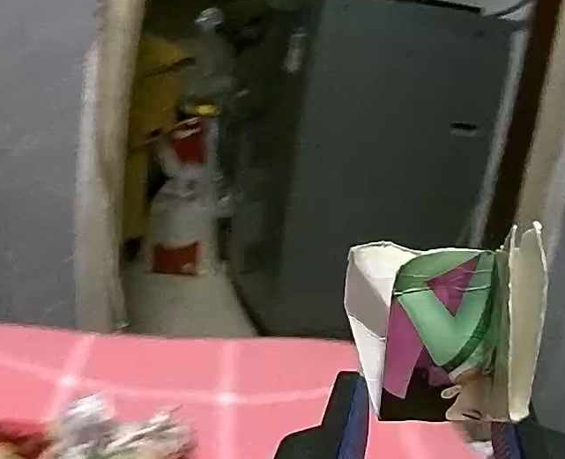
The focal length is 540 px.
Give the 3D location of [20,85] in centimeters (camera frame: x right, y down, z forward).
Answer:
(-34.7, -18.0, 62.4)

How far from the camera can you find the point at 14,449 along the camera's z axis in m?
0.238

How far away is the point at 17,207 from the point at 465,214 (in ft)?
3.300

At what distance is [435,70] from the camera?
1128 millimetres

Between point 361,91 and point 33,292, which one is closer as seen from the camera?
point 33,292

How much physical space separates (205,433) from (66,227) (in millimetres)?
487

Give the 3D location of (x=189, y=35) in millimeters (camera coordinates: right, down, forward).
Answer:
(-326, -616, 1662)

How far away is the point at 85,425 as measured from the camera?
0.253 metres

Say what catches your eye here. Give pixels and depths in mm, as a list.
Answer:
- grey cabinet (377, 150): 1155 mm

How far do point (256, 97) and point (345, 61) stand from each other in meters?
0.443

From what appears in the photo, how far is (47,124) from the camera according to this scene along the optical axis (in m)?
0.652

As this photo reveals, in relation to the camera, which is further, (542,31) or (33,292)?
(542,31)

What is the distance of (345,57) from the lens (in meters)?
1.063

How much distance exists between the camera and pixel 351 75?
3.538 ft

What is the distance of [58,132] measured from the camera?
659 mm

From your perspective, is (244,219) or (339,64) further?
(244,219)

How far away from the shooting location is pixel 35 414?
0.958 ft

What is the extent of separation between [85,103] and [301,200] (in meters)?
0.579
